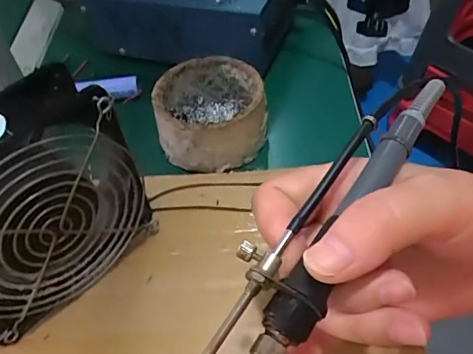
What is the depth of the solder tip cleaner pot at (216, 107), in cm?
37.4
